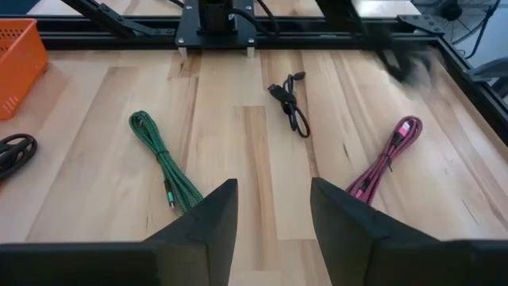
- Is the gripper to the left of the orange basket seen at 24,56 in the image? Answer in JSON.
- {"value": false}
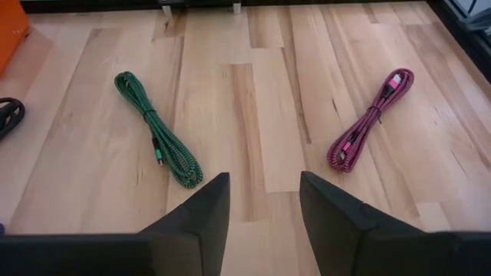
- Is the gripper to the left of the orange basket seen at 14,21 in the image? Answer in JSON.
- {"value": false}
